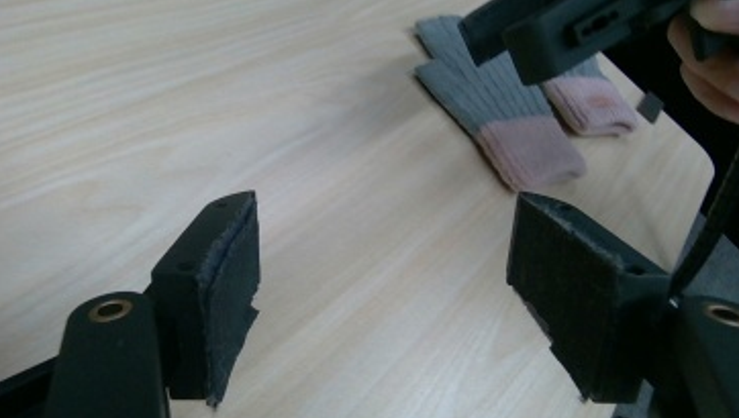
* **which farther the spot at pixel column 478, row 145 vs the spot at pixel column 499, row 272:** The spot at pixel column 478, row 145.
* **distance camera to the spot at pixel column 154, row 47:** 9.5 in.
* **nearer to lens (the spot at pixel column 637, row 21 / the spot at pixel column 513, row 155):** The spot at pixel column 637, row 21.
* **the spot at pixel column 239, row 153 camera range:** 9.1 in.
* **depth of the spot at pixel column 462, row 266:** 10.1 in.
